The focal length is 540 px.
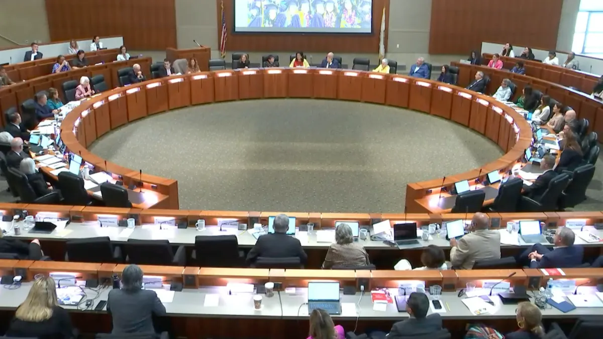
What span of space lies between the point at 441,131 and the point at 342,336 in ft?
27.9

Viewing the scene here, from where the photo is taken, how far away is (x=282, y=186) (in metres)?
8.87

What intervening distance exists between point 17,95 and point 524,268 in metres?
10.4

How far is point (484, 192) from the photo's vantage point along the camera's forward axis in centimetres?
688

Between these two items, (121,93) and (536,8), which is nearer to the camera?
(121,93)

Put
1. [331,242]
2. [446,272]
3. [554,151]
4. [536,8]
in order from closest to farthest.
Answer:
[446,272]
[331,242]
[554,151]
[536,8]

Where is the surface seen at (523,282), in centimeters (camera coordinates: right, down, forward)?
(206, 105, 505)

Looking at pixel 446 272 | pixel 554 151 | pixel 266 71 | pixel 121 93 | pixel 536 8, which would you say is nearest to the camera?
pixel 446 272

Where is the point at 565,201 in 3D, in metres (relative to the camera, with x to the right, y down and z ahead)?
(3.80, 0.46, 7.83)

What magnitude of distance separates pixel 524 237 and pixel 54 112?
875 centimetres

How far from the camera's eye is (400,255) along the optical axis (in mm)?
6137

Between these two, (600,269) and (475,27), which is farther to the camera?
(475,27)

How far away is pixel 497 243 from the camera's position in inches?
222

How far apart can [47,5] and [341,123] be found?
12.5m

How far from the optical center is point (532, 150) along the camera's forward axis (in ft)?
29.2

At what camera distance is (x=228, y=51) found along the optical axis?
19031mm

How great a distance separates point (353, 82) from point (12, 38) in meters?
12.2

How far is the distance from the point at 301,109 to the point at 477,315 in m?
9.67

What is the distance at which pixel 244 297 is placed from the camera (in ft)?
16.0

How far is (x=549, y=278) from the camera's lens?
502cm

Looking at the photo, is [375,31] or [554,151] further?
[375,31]

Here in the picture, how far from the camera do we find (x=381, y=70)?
15117mm

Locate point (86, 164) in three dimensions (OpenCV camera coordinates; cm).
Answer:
(-311, -7, 786)
